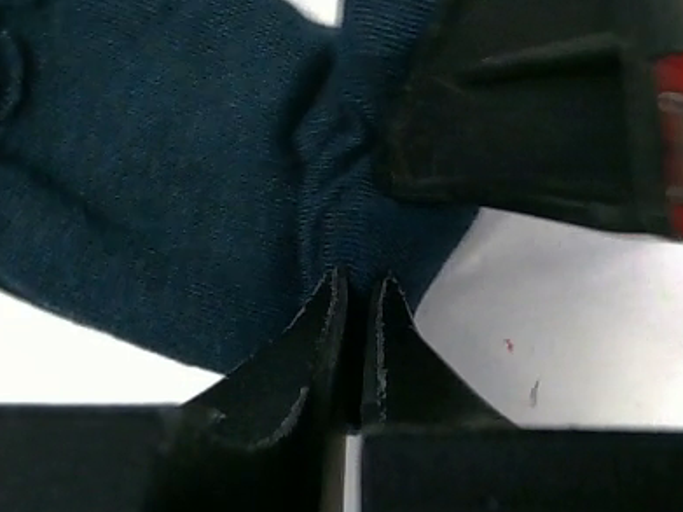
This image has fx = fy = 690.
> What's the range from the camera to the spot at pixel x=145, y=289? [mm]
around 154 millimetres
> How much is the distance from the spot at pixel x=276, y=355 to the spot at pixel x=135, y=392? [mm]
around 73 millimetres
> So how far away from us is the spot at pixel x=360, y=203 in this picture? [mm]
around 151 millimetres
